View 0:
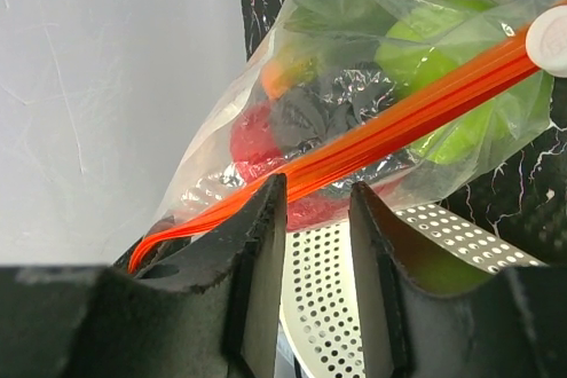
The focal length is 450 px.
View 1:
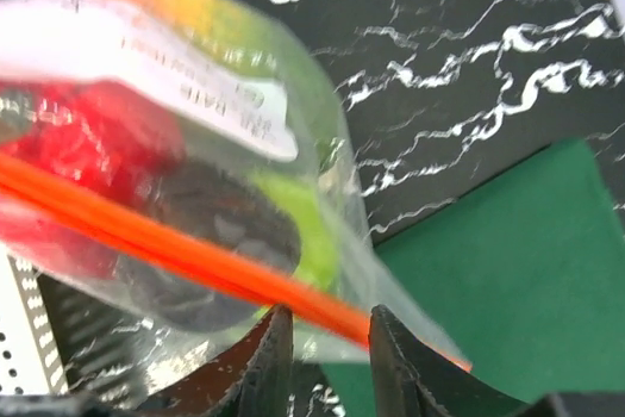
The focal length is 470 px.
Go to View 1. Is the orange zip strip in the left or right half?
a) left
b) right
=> a
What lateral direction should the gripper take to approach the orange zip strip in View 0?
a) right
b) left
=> a
